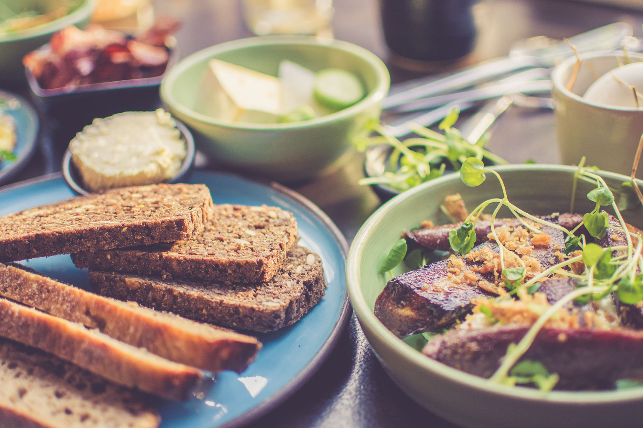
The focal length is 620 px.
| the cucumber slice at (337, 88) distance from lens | 38 cm |
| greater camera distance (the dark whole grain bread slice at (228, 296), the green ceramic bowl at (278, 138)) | the green ceramic bowl |
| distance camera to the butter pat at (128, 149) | 33 cm |
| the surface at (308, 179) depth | 37 cm |
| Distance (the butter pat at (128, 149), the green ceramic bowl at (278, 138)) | 8 cm |
